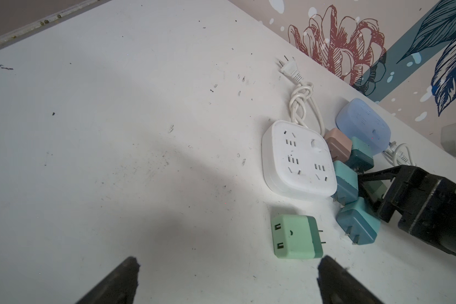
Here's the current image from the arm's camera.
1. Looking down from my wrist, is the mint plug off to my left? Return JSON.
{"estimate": false}
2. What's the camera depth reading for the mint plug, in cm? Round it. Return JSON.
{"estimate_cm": 19}
